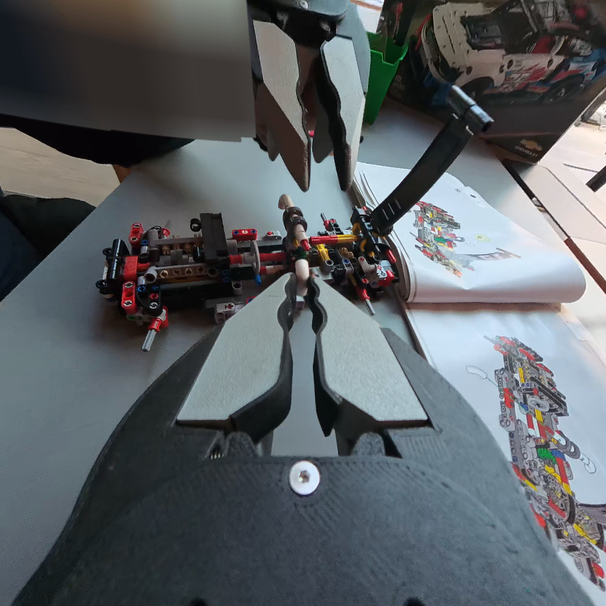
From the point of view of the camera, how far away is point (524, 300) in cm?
25.3

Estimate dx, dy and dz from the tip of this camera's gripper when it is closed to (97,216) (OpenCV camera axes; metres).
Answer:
(-0.200, -0.070, 0.094)

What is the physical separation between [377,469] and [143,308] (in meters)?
0.177

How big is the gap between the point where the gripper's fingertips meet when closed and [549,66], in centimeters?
68.9

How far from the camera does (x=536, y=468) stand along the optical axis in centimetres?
17.2

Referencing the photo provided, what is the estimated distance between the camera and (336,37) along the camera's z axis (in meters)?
0.168

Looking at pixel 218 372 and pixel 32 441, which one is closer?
pixel 218 372

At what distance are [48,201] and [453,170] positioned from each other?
2.265 ft

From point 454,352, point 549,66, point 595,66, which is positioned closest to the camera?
point 454,352

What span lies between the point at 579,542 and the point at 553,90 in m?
0.700

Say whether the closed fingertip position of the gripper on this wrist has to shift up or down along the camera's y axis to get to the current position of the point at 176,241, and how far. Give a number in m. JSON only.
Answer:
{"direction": "up", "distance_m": 0.033}

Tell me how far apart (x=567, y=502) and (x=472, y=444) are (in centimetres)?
19.1

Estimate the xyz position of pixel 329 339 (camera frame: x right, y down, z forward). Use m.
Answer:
(0.010, 0.013, 0.090)

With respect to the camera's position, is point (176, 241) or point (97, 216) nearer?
point (176, 241)

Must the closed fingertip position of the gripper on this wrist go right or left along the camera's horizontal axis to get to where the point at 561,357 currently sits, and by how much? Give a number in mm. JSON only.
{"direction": "right", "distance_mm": 234}

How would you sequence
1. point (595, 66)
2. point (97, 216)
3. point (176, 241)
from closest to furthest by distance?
point (176, 241) → point (97, 216) → point (595, 66)

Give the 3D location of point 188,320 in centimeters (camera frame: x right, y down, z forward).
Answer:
(-8.9, 1.4, 19.8)

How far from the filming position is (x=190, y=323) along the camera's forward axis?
19.7cm

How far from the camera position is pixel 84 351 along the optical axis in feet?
0.566

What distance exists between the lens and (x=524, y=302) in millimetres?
258

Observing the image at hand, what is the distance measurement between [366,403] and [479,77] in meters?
0.760

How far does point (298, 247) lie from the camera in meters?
0.201

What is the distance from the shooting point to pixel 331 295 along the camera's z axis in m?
0.115

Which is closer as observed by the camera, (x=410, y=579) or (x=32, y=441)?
(x=410, y=579)

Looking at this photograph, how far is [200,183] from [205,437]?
1.046 ft

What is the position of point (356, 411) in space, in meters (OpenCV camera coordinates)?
(0.014, 0.028, 0.067)

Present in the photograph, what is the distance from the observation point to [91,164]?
1.380m
